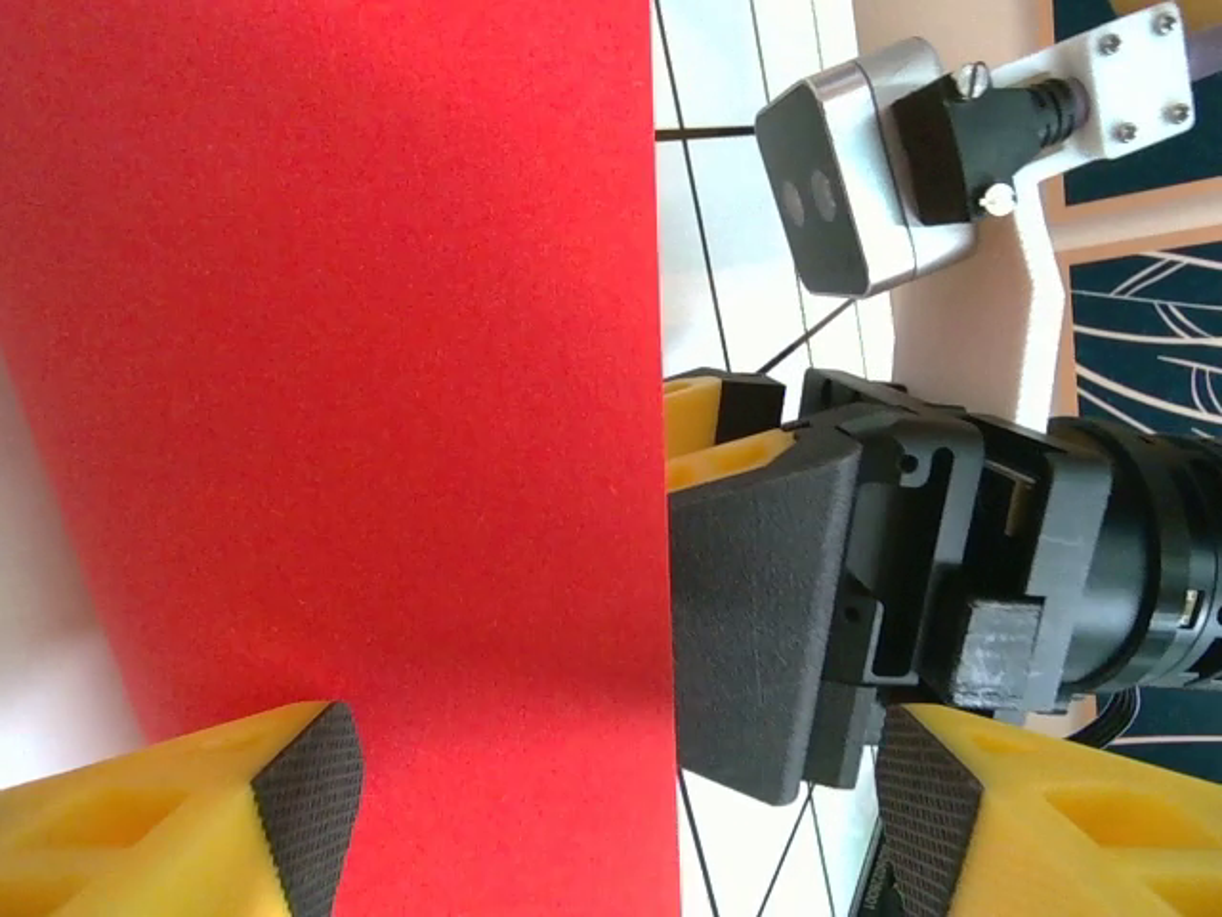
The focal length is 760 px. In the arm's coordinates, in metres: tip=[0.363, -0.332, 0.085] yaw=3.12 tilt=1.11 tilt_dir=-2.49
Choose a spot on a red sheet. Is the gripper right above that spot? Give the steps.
Red sheet: at (329, 277)
Going straight down, the gripper lands at: (534, 725)
Error right in the image ≈ -0.035 m
Error up in the image ≈ 0.051 m
Image right, in the arm's axes = (cos(yaw), sin(yaw)) = (cos(3.12), sin(3.12)) = (-1.000, 0.022)
Image up, in the arm's axes = (-sin(yaw), cos(yaw)) = (-0.022, -1.000)
Move = error right · image right + error up · image up = -0.035 · (-1.000, 0.022) + 0.051 · (-0.022, -1.000) = (0.034, -0.052) m
Goal = tip + move = (0.363, -0.332) + (0.034, -0.052) = (0.397, -0.384) m
Length of the move = √(0.034² + (-0.052)²) = 0.062 m
Lined up (within 0.02 m)? 0.062 ≥ 0.02, so no
